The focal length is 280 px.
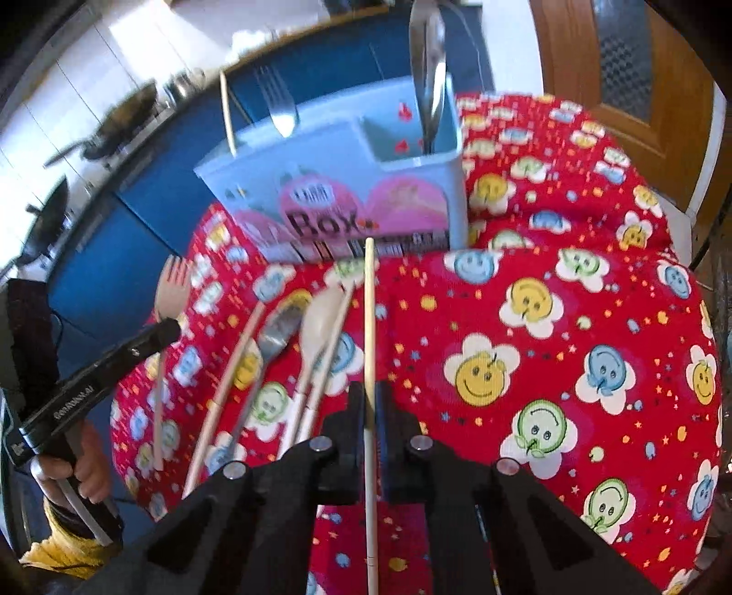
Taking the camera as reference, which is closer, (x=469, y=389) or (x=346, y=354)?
(x=469, y=389)

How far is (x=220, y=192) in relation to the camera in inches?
7.20

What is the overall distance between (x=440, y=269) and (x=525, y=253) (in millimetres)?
59

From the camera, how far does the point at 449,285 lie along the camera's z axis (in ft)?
0.553

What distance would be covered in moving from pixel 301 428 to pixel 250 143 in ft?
0.751

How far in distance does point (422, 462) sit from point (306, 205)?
0.539 feet

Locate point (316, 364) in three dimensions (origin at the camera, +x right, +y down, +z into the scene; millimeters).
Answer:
(-32, 29, 171)

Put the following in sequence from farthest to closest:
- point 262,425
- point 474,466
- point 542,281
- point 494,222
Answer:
point 494,222
point 262,425
point 542,281
point 474,466

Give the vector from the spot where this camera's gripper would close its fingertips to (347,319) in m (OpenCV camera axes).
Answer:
(-0.014, -0.036, 0.051)

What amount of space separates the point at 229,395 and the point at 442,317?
0.161m

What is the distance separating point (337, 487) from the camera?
6.6cm

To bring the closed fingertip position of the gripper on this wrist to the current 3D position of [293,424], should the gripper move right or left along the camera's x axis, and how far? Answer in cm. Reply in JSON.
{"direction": "left", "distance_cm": 4.4}

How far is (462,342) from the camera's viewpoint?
148mm

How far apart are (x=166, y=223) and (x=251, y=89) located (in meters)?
0.414

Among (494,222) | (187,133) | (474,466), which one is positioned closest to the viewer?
(474,466)

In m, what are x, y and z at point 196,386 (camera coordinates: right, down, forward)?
(-0.149, 0.059, 0.208)

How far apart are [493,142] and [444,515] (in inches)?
12.09

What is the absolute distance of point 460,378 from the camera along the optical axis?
0.456ft

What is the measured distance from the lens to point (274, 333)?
0.187 m

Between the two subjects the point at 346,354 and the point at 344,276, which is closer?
the point at 346,354

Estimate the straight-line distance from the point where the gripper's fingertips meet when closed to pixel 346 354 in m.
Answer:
0.044

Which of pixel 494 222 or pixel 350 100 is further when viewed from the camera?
pixel 494 222

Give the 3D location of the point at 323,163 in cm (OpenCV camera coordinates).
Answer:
(-2.5, -8.8, 14.2)

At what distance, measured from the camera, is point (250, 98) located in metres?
0.511

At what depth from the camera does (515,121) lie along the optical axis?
23.8 centimetres

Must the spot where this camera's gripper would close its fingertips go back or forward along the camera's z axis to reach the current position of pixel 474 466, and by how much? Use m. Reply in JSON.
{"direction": "back", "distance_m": 0.059}

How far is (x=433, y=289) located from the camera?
0.171 m
